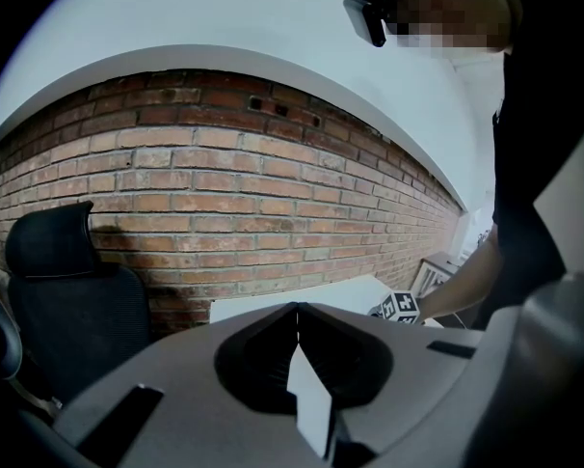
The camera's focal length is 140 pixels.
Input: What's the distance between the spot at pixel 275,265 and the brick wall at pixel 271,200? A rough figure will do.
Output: 234 millimetres
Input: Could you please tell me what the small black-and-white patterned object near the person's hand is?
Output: A cube with printed markers
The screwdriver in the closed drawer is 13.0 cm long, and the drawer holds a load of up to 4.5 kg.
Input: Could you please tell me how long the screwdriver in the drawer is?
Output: The screwdriver is 13.0 cm long.
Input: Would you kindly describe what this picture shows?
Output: A wide-angle view past a gripper shows a brick wall, a black office chair on the left, and a person in dark clothing on the right by a patterned cube.
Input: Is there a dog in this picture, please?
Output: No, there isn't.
